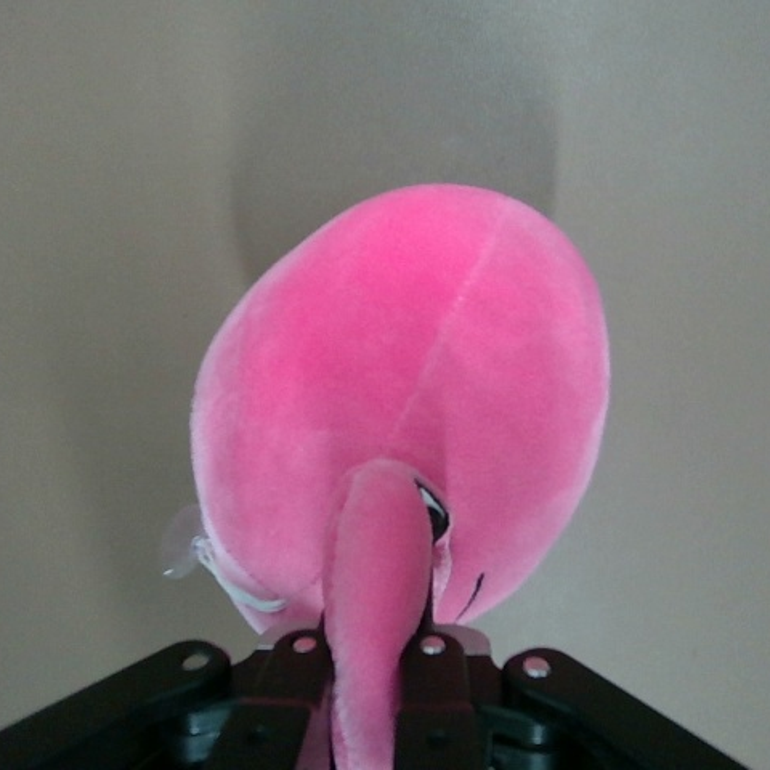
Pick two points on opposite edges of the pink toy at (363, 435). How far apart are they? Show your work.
Actual size ≈ 12.1 cm
Opposite edges: (220, 331), (537, 562)
Apparent size = √((537 − 220)² + (562 − 331)²) = 392 px
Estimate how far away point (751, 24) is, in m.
0.267
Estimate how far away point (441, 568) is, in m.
0.173
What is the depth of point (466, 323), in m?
0.179
